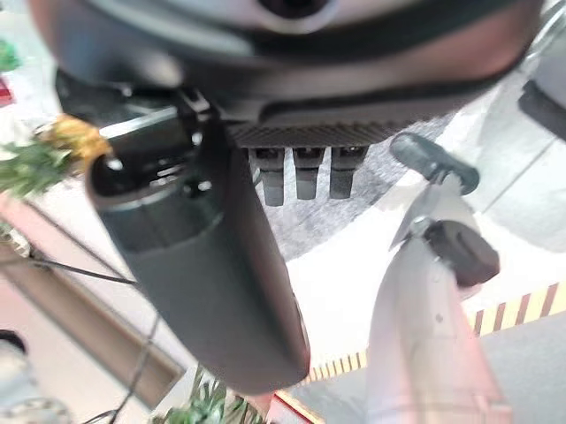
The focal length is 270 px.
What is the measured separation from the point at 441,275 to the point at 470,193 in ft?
1.371

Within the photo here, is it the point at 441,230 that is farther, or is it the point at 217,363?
the point at 441,230

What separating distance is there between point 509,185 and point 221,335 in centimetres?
68.5

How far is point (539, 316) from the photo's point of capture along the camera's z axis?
629mm

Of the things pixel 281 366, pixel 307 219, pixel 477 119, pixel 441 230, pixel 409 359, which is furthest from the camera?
pixel 307 219

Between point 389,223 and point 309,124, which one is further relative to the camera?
point 389,223

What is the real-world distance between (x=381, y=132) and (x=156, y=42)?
52 millimetres

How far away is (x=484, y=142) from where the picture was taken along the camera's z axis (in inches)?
20.91

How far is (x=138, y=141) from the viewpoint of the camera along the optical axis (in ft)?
0.176

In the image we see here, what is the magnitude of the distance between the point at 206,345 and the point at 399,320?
0.702ft

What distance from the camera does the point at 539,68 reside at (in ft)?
0.827

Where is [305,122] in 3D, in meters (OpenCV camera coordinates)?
(0.006, -0.023, 0.062)

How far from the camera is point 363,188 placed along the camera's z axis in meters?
0.681

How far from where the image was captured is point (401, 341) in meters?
0.221

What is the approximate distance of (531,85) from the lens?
0.885ft

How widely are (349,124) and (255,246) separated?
37 mm

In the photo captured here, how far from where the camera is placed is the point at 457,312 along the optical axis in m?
0.241

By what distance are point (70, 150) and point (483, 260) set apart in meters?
0.497

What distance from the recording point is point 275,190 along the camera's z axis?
0.165m

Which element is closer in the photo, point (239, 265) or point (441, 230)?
point (239, 265)

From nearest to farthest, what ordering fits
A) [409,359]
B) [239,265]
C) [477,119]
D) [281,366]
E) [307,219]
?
[239,265] → [281,366] → [409,359] → [477,119] → [307,219]

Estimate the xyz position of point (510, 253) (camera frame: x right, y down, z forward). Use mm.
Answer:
(520, 76, 600)

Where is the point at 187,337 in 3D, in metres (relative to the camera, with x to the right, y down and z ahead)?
(-0.024, 0.031, 0.071)
